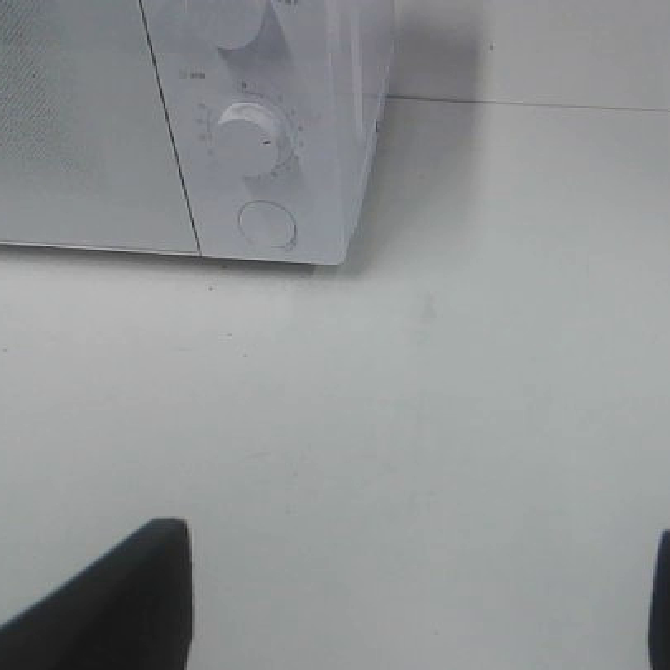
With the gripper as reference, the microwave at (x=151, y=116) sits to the left.
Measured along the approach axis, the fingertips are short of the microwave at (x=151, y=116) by 14.5 inches.
